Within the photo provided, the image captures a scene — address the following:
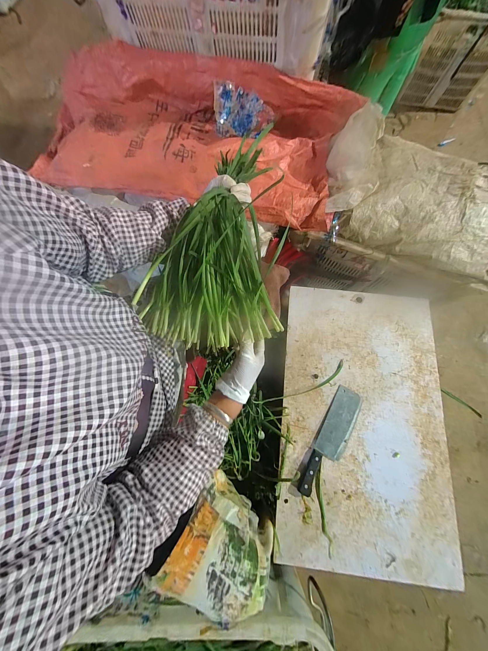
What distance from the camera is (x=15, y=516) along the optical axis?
164mm

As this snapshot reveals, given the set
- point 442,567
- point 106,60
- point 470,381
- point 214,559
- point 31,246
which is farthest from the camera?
point 470,381

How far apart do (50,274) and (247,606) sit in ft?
1.77

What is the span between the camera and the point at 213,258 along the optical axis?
406 mm

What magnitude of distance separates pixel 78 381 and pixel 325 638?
62.1cm

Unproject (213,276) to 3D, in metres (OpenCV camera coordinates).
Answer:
(-0.054, -0.088, 0.402)

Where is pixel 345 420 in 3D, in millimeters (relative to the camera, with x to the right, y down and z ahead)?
(256, 237, 561)

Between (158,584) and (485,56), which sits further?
(485,56)

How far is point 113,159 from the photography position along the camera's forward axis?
0.64 metres

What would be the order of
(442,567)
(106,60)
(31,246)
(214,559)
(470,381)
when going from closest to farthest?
1. (31,246)
2. (214,559)
3. (442,567)
4. (106,60)
5. (470,381)

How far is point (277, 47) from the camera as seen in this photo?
23.51 inches

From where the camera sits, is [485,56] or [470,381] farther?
[485,56]

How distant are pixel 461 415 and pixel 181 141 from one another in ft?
4.44

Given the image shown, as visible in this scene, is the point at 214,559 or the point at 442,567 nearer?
the point at 214,559

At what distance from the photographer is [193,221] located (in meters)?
0.40

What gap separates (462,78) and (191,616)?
2558 mm

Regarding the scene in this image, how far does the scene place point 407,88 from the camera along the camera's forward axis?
1382 millimetres

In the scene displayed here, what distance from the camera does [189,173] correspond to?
626mm

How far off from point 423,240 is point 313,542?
791 millimetres

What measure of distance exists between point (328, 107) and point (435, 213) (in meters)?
0.46

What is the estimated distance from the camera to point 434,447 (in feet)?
1.78

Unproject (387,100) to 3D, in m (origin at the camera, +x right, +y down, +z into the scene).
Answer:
(0.600, -0.938, 0.933)

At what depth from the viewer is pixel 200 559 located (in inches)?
14.30
